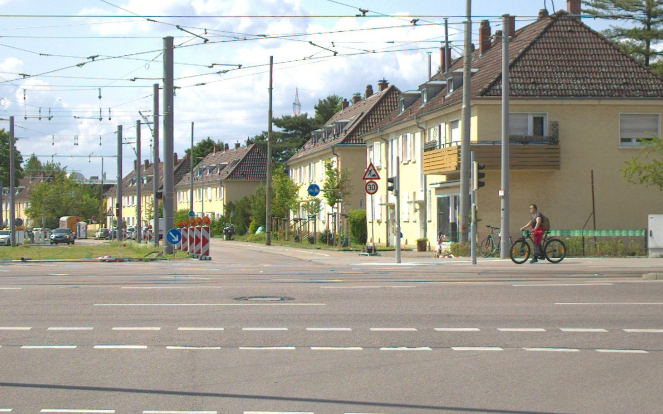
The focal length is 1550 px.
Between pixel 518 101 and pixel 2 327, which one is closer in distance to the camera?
pixel 2 327

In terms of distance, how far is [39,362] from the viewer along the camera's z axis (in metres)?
14.0

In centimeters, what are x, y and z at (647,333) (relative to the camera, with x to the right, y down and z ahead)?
(346, 139, 1714)

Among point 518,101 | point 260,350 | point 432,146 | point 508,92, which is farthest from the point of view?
point 432,146

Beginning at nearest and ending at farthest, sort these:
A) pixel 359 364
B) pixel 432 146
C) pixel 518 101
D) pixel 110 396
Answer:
1. pixel 110 396
2. pixel 359 364
3. pixel 518 101
4. pixel 432 146

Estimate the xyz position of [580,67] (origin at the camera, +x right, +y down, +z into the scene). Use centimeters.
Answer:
(1030, -574, 6460)

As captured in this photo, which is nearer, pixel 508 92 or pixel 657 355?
pixel 657 355

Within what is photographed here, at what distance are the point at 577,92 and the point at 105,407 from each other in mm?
54092

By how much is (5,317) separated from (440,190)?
55.5m

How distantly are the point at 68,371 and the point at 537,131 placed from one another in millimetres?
51383

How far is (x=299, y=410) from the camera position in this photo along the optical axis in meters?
11.3

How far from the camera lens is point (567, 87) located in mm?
63681

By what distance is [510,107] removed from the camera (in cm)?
6314

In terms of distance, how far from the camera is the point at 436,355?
1512cm

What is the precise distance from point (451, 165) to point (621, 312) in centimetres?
4667

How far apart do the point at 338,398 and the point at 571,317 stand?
7.25m

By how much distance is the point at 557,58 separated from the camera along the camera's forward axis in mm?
64730

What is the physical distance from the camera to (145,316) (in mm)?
18355

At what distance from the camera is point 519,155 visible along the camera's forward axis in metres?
53.4

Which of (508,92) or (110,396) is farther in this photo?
(508,92)

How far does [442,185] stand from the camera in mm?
72906

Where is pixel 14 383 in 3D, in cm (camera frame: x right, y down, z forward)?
(-254, 141, 1241)

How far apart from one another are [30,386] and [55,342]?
331 centimetres
